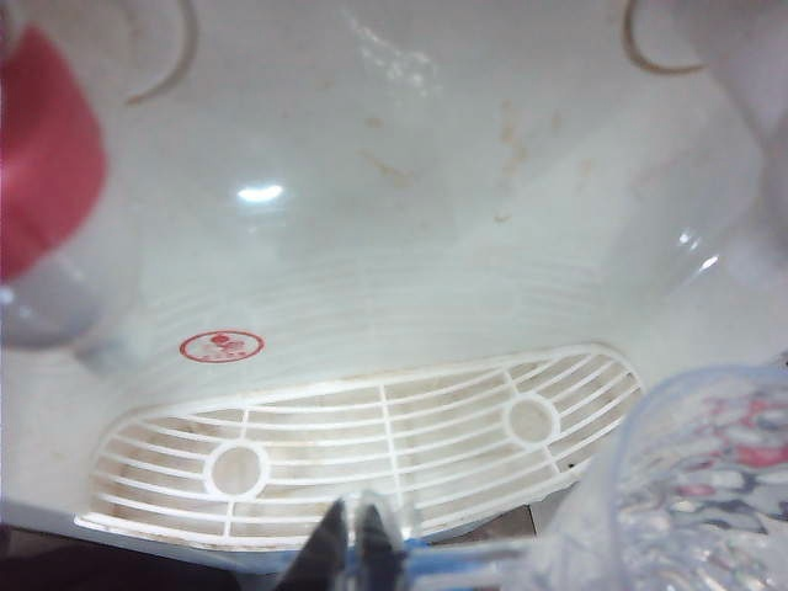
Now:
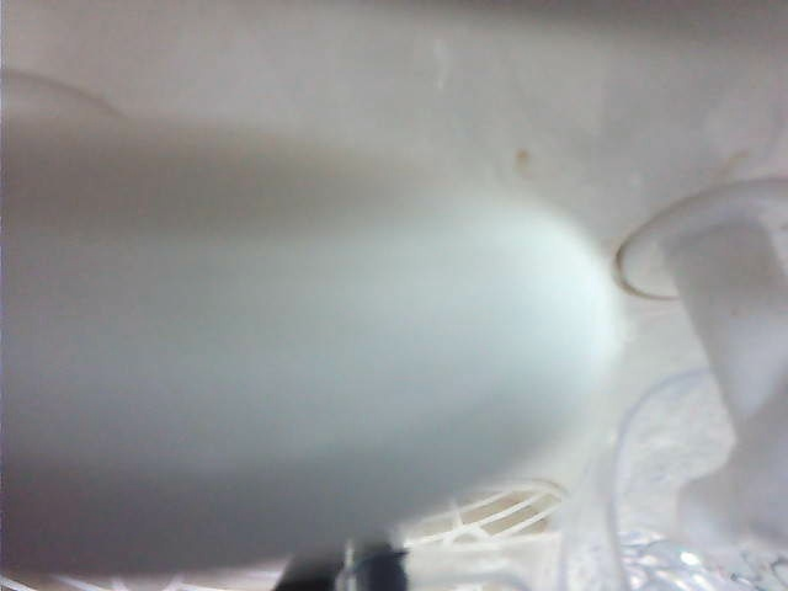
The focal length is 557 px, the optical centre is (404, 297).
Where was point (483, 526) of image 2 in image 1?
[540, 391]
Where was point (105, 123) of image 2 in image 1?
out of view
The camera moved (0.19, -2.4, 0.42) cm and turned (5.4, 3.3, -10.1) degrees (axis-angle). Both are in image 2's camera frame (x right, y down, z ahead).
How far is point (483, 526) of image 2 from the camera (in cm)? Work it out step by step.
In image 1: (540, 391)
Lens distortion: small
With the camera's turn undone = (540, 391) rotated by (-5.4, -3.3, 10.1) degrees = (486, 464)
Parallax in y = 464 - 526 = -62 px
Pixels from centre = 464 - 297 = 167 px
Depth = (focal length * move down - pixels from centre * move ahead) / parallax = (557 * (-2.4) - 167 * 0.42) / (-62) = (-1336.8 - 70.14) / (-62) = -1406.94 / (-62) = 22.7 cm
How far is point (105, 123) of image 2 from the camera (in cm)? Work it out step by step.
In image 1: out of view, so can't triangulate
Depth by eye: about 7.5 cm
